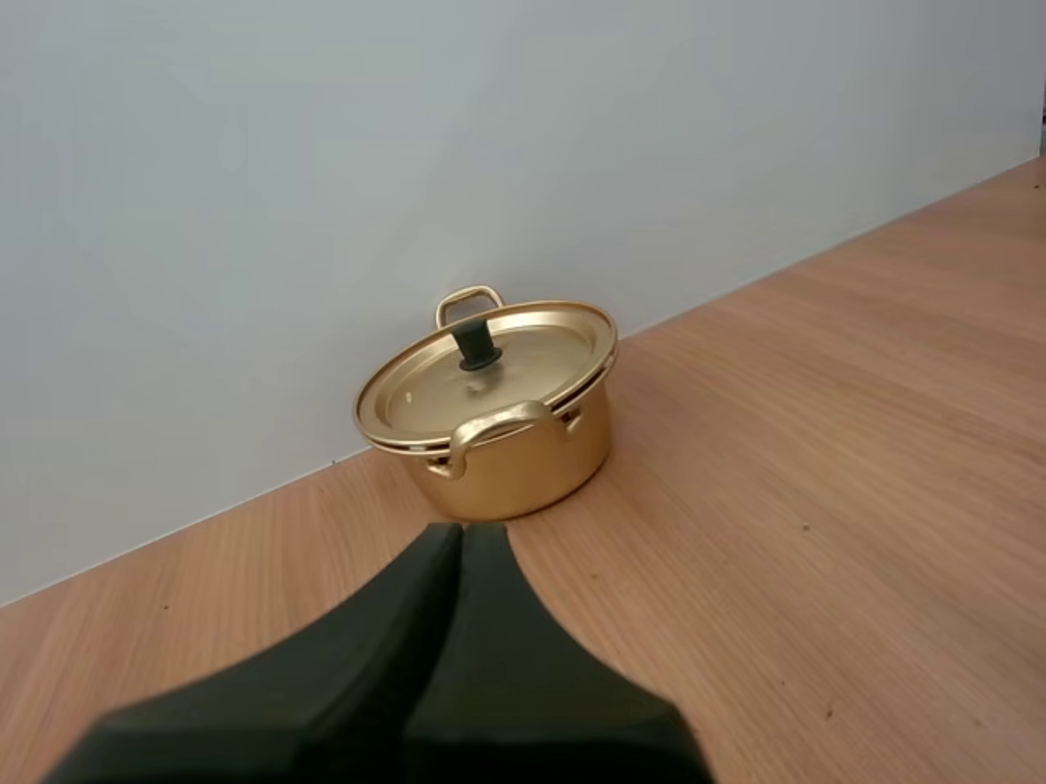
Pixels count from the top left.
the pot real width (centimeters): 16.3
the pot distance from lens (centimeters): 33.2
